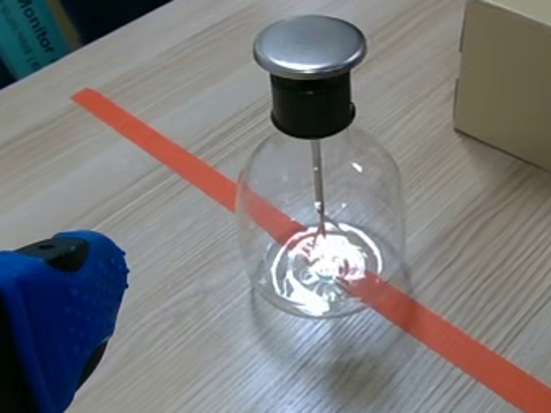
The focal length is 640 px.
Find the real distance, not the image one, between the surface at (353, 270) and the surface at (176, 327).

approx. 109 mm

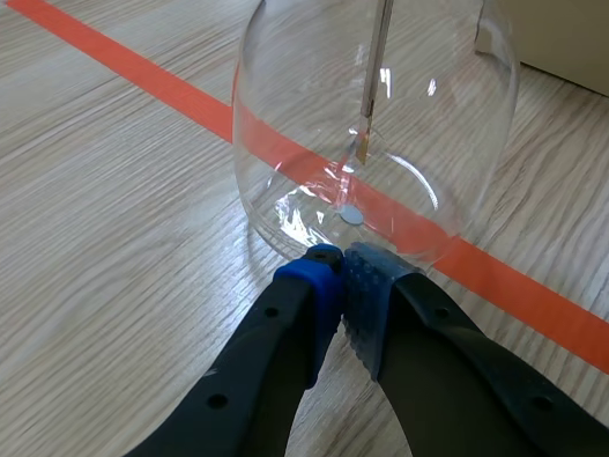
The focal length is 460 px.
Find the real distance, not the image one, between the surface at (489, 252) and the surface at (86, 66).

approx. 239 mm

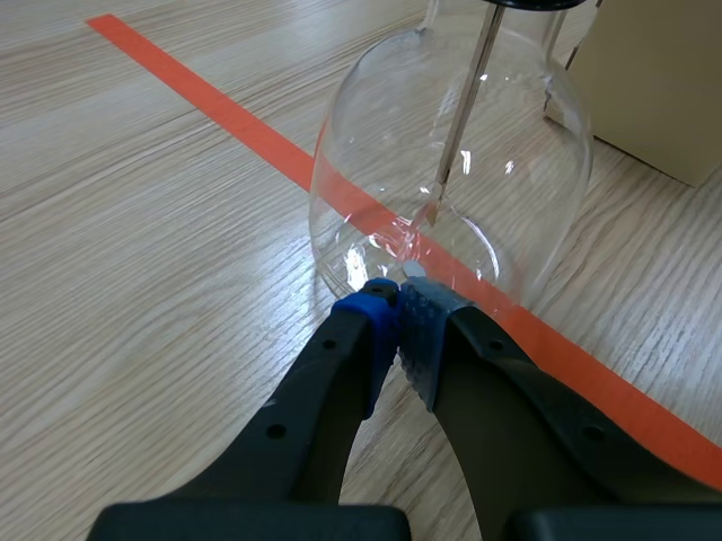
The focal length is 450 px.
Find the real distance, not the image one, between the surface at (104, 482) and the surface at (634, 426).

approx. 183 mm

